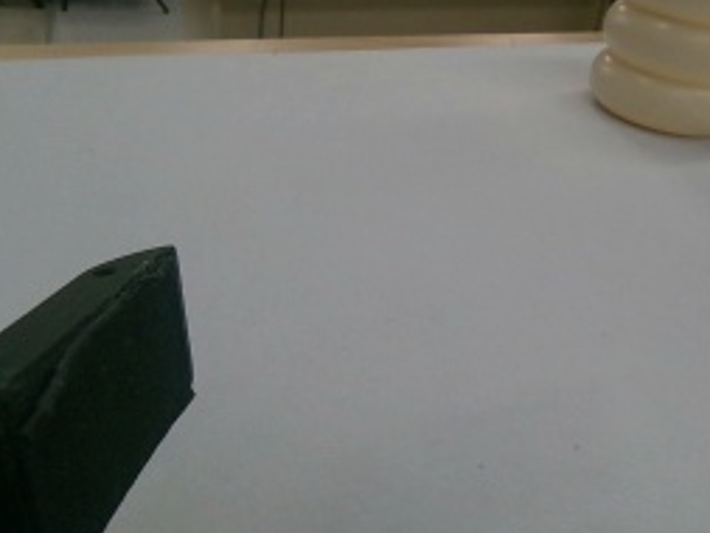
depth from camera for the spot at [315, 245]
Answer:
About 24.1 cm from the camera.
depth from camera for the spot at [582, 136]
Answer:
About 34.9 cm from the camera.
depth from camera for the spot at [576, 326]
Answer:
About 20.7 cm from the camera.
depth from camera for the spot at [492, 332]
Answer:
About 20.3 cm from the camera.
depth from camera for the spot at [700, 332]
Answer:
About 20.8 cm from the camera.
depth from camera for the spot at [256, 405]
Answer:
About 17.4 cm from the camera.
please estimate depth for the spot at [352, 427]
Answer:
16.8 cm, roughly.
